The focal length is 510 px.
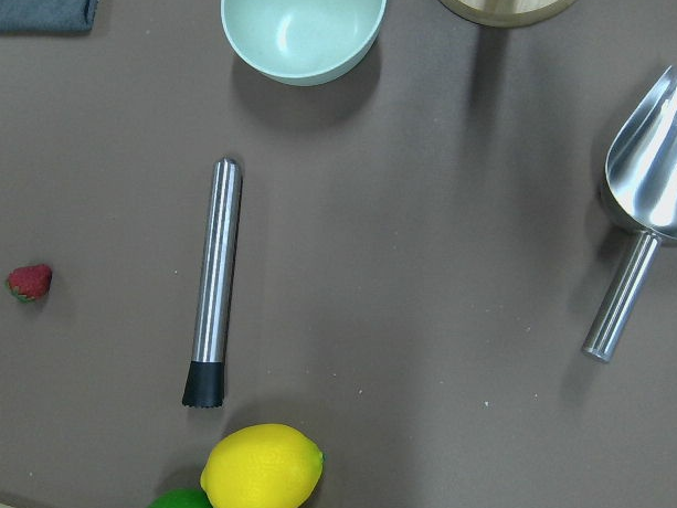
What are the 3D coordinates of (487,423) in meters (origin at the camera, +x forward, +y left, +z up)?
(0.392, -0.114, -0.130)

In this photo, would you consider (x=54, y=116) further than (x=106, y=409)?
Yes

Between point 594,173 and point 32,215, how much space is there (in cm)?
49.6

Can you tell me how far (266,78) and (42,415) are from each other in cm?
36.0

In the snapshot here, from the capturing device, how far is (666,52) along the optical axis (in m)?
0.41

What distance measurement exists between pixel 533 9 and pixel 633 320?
0.26 meters

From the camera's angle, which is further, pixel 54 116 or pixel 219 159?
pixel 54 116

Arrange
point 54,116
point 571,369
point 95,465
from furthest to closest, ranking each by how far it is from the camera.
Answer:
point 54,116, point 95,465, point 571,369

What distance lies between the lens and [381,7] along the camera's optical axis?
1.276 feet

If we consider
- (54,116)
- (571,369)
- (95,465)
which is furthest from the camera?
(54,116)

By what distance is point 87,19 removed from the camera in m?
0.49

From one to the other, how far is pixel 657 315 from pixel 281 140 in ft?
1.08

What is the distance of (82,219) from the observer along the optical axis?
470mm

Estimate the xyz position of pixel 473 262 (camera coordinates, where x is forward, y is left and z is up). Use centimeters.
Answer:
(40.9, -10.8, -0.7)

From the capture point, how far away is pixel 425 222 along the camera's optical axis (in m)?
0.42

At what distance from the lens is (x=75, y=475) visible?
43.9 centimetres

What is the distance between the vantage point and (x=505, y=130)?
418mm

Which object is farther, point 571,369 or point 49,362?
point 49,362

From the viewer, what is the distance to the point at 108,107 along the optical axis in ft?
1.58

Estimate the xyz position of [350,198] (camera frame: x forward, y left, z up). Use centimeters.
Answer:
(43.2, -1.0, 4.7)

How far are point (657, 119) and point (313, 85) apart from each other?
273 millimetres

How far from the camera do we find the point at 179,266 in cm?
44.9

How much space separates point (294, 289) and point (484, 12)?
280mm
